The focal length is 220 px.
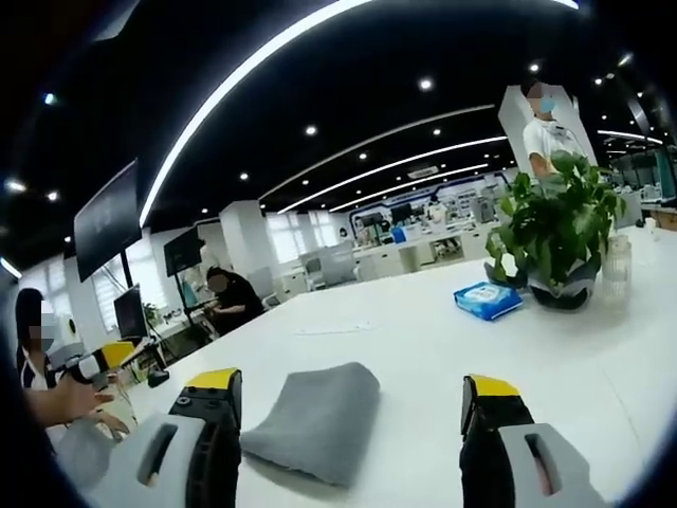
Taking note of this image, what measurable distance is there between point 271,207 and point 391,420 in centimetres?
579.6

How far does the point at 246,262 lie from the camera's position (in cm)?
413.6

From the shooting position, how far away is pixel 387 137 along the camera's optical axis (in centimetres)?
378.5

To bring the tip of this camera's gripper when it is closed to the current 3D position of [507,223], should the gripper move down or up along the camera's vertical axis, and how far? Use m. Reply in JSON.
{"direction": "up", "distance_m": 0.168}

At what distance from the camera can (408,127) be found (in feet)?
11.36

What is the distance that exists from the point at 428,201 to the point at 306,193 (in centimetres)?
316.1

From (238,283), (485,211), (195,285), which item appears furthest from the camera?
(485,211)

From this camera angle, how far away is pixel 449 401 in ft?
0.80

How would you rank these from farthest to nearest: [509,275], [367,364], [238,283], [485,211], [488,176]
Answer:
[488,176], [485,211], [238,283], [509,275], [367,364]

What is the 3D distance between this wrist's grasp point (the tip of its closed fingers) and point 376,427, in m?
0.19

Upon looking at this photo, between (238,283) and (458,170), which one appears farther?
(458,170)

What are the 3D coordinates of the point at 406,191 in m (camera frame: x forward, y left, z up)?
(5.410, -1.489, 2.094)

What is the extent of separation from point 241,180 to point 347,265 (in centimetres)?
276.8

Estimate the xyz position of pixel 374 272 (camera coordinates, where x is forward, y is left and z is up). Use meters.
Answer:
(2.831, -0.325, -0.013)

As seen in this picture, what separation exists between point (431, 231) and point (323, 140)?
2.40 metres

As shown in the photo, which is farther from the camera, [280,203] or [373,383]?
[280,203]

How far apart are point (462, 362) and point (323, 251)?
2600mm

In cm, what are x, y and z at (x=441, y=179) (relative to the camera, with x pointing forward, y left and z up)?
(514.4, -241.3, 241.5)

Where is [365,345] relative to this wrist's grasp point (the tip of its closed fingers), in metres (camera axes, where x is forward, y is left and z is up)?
(0.371, -0.026, -0.117)

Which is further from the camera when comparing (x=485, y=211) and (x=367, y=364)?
(x=485, y=211)

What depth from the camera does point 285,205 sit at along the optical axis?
17.977 feet

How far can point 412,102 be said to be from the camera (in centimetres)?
275.3

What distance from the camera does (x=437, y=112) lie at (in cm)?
307.9

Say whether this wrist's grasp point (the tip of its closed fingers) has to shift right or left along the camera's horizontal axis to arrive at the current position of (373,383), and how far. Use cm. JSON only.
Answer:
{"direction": "right", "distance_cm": 2.6}

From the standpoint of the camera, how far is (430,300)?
26.25 inches

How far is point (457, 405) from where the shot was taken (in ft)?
0.75

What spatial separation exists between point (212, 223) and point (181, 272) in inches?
129.07
